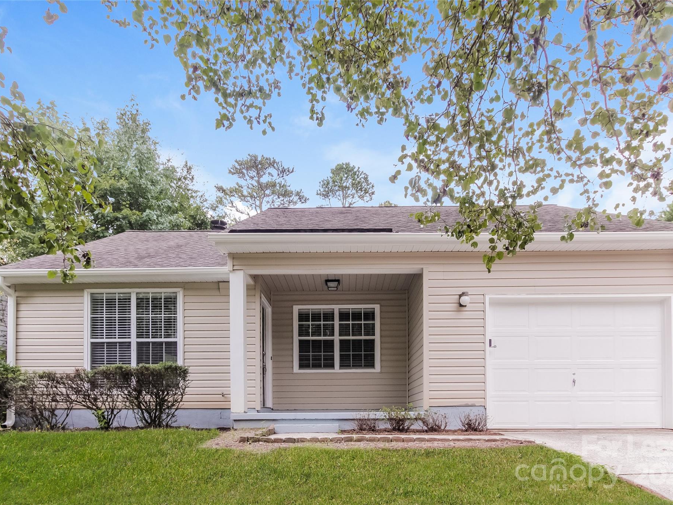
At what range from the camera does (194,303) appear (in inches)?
332

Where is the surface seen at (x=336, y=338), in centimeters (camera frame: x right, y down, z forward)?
(1, 173, 957)

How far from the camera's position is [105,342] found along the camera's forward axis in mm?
8391

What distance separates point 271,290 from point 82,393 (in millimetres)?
3687

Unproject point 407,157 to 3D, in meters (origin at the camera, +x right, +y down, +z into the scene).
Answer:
(0.58, -0.77, 3.85)

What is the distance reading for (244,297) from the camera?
23.7 ft

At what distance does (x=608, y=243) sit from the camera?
681 centimetres

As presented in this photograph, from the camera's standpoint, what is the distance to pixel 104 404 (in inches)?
296

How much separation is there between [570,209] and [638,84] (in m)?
5.03

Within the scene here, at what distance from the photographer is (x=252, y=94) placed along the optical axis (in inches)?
166

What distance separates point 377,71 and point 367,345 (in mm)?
6548

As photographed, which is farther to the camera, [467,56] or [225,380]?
[225,380]

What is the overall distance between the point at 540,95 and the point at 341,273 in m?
4.57

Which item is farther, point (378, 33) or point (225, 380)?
point (225, 380)

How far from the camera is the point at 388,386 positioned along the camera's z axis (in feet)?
30.9

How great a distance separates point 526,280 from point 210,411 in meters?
5.63

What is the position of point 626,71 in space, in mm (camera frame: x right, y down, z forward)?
(2028, -1262, 3290)

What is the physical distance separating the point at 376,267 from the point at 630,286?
12.4ft

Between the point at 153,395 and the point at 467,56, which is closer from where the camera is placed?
the point at 467,56

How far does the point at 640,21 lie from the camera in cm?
281

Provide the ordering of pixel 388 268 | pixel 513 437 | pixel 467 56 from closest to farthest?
pixel 467 56 → pixel 513 437 → pixel 388 268

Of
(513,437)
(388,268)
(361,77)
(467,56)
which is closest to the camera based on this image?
(467,56)

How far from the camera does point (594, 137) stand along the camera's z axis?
346 centimetres
